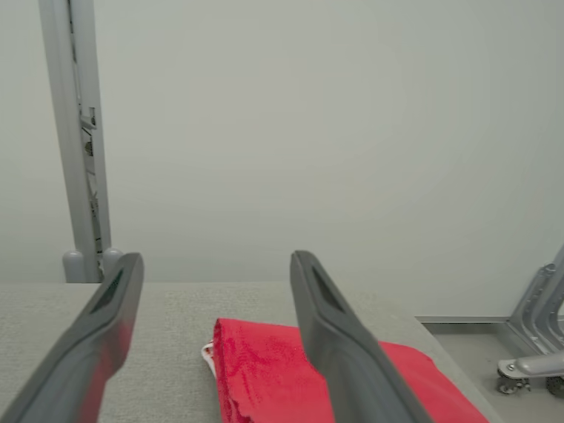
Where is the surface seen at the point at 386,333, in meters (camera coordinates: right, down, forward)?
(0.108, 0.129, 0.404)

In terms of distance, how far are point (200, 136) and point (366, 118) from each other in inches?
10.99

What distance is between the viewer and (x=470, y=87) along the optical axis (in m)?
0.674

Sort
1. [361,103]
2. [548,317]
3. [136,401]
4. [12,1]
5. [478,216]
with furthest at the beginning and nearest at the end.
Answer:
[548,317] > [478,216] > [361,103] > [12,1] > [136,401]

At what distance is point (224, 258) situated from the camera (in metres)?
0.721

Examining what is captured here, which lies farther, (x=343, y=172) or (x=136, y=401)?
(x=343, y=172)

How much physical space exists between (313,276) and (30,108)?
59.2 cm

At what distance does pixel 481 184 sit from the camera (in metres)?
0.771

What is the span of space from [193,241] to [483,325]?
2.559 ft

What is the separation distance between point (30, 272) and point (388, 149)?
70.0 centimetres

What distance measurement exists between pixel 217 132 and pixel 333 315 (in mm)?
555

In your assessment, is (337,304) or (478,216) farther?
(478,216)

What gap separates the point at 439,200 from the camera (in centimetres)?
76.7

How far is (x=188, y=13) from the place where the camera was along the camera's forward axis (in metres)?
0.520

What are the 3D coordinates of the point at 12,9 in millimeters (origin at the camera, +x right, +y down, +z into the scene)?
(-365, -281, 450)

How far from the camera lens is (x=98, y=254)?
0.657 metres

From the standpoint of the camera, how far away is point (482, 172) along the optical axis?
75.8cm

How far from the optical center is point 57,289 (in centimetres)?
37.2

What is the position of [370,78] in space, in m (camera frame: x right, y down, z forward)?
(0.137, -0.210, 0.628)

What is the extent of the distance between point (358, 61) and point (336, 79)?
0.040m

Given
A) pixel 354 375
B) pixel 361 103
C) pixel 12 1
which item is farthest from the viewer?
pixel 361 103

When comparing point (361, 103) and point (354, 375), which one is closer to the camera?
point (354, 375)

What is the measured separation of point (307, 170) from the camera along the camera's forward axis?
26.60 inches
